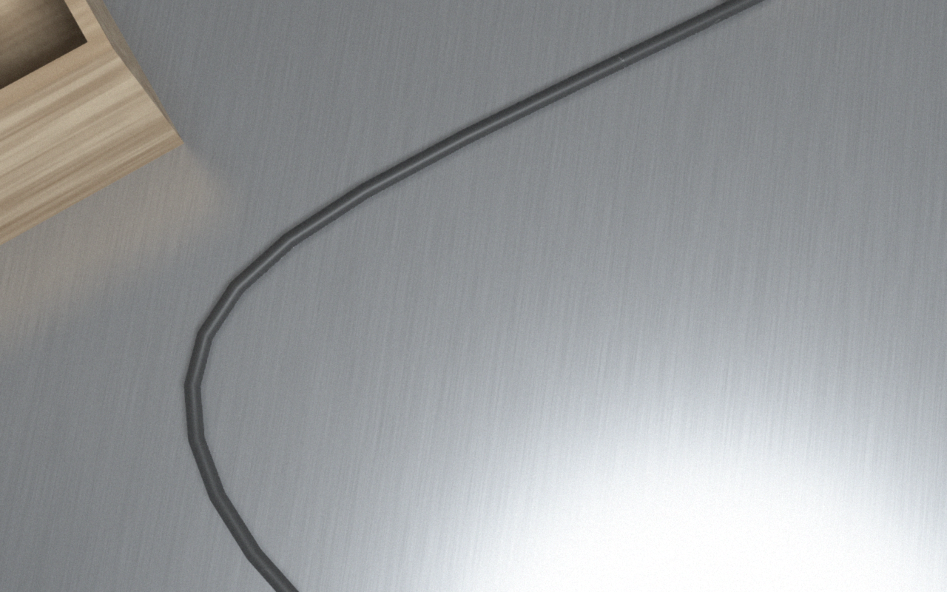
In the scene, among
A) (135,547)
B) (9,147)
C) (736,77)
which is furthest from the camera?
(736,77)

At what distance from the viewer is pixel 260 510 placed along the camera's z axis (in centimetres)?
41.9

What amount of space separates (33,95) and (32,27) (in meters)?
0.103

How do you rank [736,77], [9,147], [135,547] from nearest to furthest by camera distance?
[9,147], [135,547], [736,77]

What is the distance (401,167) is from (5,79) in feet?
0.456

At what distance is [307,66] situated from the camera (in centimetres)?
44.6

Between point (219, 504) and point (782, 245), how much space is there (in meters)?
0.203

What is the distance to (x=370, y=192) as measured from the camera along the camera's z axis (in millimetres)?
433

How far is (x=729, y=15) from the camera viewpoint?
0.445m

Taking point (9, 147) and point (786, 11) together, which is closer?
point (9, 147)

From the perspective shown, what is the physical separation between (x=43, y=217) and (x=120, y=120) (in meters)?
0.057

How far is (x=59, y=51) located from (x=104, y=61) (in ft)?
0.315

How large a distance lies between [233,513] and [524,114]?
163mm

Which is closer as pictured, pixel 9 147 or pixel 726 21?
pixel 9 147

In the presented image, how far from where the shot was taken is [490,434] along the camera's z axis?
423 mm

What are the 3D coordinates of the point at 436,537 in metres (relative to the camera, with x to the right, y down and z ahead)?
(-0.012, 0.078, 0.417)

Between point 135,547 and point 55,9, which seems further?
point 55,9

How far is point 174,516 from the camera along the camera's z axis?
0.418 meters

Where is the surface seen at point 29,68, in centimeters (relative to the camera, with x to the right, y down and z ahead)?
(-15.1, -7.8, 44.2)

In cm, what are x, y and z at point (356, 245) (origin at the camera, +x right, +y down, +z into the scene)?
(-3.9, -1.7, 43.4)

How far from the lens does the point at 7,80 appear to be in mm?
442

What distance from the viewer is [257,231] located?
43.5 cm

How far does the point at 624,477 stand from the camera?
420mm
